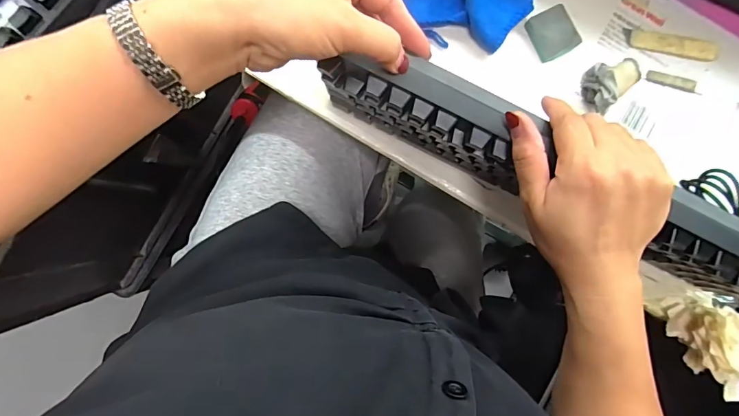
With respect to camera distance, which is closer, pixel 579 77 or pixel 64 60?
pixel 64 60

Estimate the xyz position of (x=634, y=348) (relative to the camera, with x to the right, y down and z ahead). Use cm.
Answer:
(19.0, 10.1, 28.8)

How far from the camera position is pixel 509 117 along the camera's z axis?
275mm

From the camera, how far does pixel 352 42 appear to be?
24.4cm

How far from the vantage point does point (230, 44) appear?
0.23 meters

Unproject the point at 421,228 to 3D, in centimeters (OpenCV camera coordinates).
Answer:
(8.4, 3.3, 65.6)

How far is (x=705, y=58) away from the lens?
0.43 m

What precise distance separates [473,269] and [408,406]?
453 millimetres

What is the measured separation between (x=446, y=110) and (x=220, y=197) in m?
0.30

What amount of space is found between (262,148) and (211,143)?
11.38 inches

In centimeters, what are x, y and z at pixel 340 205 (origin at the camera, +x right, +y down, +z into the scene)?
(-3.5, -0.4, 50.9)

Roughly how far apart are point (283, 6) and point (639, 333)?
1.052ft

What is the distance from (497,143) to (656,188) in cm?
10.6

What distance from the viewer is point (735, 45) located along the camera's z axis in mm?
433

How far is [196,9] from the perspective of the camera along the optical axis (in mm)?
214

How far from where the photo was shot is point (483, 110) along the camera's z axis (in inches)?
11.32

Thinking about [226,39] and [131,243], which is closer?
[226,39]

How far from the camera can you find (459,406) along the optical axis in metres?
0.19

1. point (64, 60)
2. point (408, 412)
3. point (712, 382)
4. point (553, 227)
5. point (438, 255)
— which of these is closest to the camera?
point (408, 412)

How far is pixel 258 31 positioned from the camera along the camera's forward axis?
0.731ft

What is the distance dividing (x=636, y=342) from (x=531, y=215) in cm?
12.1

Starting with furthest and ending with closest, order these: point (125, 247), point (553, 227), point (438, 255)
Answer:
point (125, 247) > point (438, 255) > point (553, 227)
